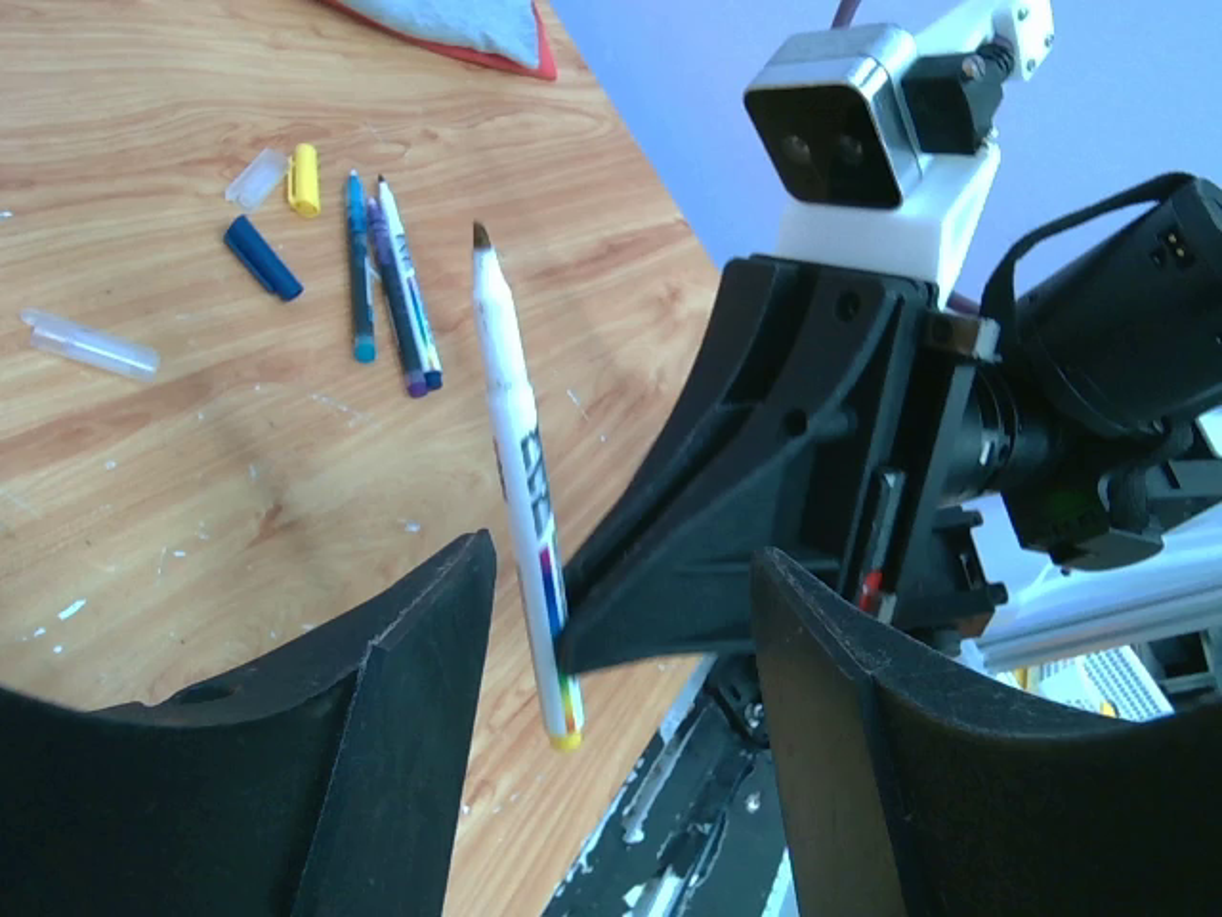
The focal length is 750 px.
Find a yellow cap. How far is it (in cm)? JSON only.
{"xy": [302, 170], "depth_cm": 37.8}
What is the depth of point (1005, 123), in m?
0.594
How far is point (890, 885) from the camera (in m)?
0.069
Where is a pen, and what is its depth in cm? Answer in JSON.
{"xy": [510, 396], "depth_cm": 14.9}
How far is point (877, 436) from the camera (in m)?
0.191
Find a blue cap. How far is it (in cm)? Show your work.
Position in the image: (252, 249)
Edge pixels: (231, 224), (293, 296)
Span in the image = √((293 - 231)² + (296 - 224)²) = 95 px
True span ≈ 4.1 cm
Depth = focal length × true span / span in the image = 750 × 4.1 / 95 = 32.4 cm
